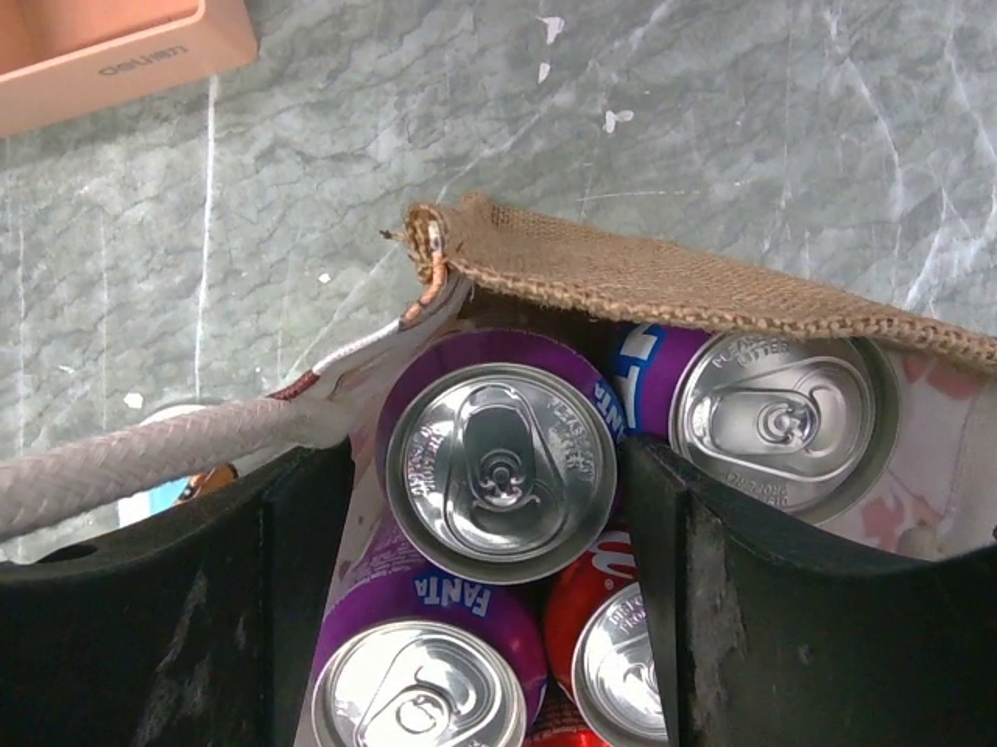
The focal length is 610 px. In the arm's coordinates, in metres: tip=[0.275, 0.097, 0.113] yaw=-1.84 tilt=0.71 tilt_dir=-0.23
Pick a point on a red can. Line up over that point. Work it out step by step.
Red can: at (623, 662)
Where the gripper would land: (497, 438)
Error right in the image ≈ 0.032 m
Error up in the image ≈ -0.055 m
Image right, in the arm's axes = (cos(yaw), sin(yaw)) = (cos(-1.84), sin(-1.84)) = (-0.266, -0.964)
Image up, in the arm's axes = (-sin(yaw), cos(yaw)) = (0.964, -0.266)
Move = error right * image right + error up * image up = 0.032 * (-0.266, -0.964) + (-0.055) * (0.964, -0.266) = (-0.062, -0.016) m
Goal = tip + move = (0.275, 0.097) + (-0.062, -0.016) = (0.213, 0.081) m
Length of the move = sqrt((-0.062)^2 + (-0.016)^2) = 0.064 m
Lined up before the move (within 0.02 m)? 0.064 >= 0.02, so no
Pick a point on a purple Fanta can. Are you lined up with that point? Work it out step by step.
Purple Fanta can: at (499, 469)
Where the gripper would land: (497, 438)
Error right in the image ≈ 0.001 m
Error up in the image ≈ -0.004 m
Image right, in the arm's axes = (cos(yaw), sin(yaw)) = (cos(-1.84), sin(-1.84)) = (-0.266, -0.964)
Image up, in the arm's axes = (-sin(yaw), cos(yaw)) = (0.964, -0.266)
Move = error right * image right + error up * image up = 0.001 * (-0.266, -0.964) + (-0.004) * (0.964, -0.266) = (-0.004, 0.000) m
Goal = tip + move = (0.275, 0.097) + (-0.004, 0.000) = (0.271, 0.097) m
Length of the move = sqrt((-0.004)^2 + 0.000^2) = 0.004 m
Lined up (within 0.02 m)? 0.004 < 0.02, so yes
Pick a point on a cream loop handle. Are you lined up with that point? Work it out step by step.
Cream loop handle: at (158, 458)
Where the gripper would land: (497, 438)
Error right in the image ≈ -0.042 m
Error up in the image ≈ 0.016 m (measured in the arm's xy plane; from this camera angle, the point appears below the landing spot)
Image right, in the arm's axes = (cos(yaw), sin(yaw)) = (cos(-1.84), sin(-1.84)) = (-0.266, -0.964)
Image up, in the arm's axes = (-sin(yaw), cos(yaw)) = (0.964, -0.266)
Move = error right * image right + error up * image up = -0.042 * (-0.266, -0.964) + 0.016 * (0.964, -0.266) = (0.027, 0.036) m
Goal = tip + move = (0.275, 0.097) + (0.027, 0.036) = (0.302, 0.133) m
Length of the move = sqrt(0.027^2 + 0.036^2) = 0.045 m
Lined up (within 0.02 m)? 0.045 >= 0.02, so no
